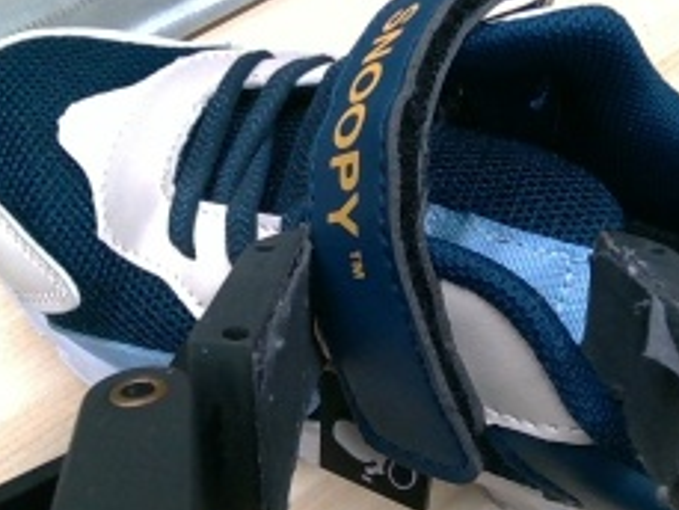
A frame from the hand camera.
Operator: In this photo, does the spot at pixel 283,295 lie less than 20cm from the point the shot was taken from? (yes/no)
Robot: yes
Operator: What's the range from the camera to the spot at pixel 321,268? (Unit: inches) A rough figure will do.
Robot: About 4in from the camera.
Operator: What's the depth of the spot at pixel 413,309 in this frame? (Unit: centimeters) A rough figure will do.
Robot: 9cm, roughly.
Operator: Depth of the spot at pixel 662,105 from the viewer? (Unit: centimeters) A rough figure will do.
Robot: Close to 13cm.
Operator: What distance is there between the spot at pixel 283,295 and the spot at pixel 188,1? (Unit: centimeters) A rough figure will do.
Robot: Best guess: 15cm.
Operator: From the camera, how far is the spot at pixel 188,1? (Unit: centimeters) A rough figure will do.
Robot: Depth: 21cm.
